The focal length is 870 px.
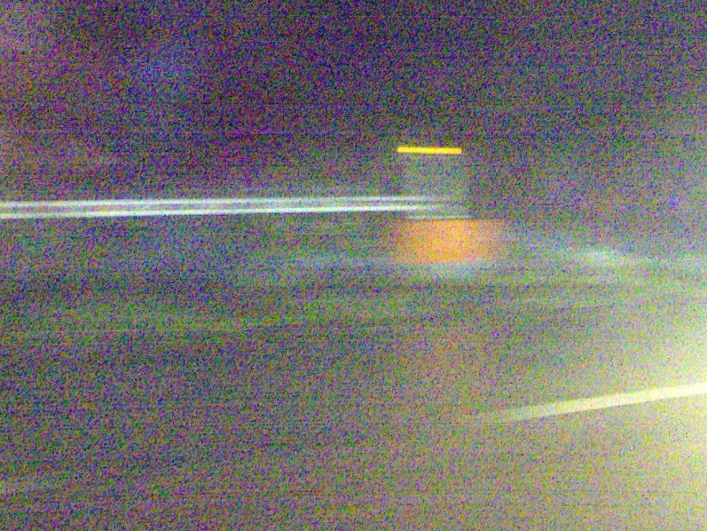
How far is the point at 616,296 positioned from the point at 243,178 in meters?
5.02

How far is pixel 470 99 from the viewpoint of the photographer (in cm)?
1670

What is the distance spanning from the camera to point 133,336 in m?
9.53

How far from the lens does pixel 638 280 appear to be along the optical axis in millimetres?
11683

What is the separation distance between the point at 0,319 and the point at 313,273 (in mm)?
3399

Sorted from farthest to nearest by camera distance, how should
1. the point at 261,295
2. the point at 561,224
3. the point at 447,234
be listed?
the point at 561,224 > the point at 447,234 > the point at 261,295

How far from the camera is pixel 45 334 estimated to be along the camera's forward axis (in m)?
9.26

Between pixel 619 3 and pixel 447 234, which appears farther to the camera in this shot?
pixel 619 3

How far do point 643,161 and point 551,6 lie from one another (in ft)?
13.6

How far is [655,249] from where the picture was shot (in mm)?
16329

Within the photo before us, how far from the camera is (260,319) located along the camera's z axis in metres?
10.3

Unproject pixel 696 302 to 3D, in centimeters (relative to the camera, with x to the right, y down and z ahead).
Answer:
(469, 50, 1147)

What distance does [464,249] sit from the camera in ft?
37.2

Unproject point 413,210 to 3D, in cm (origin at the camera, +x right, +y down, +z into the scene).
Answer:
(79, -68, 1119)

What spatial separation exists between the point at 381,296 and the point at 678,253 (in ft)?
26.4

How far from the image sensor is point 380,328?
10531mm

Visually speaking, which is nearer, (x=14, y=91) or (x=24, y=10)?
(x=14, y=91)

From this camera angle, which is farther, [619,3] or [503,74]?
[619,3]

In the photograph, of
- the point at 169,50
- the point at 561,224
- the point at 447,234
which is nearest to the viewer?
the point at 447,234

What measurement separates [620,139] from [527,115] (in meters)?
2.24

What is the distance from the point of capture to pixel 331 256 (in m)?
10.7

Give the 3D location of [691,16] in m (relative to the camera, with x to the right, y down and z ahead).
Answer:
(10.21, -7.19, 24.85)

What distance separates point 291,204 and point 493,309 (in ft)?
8.93
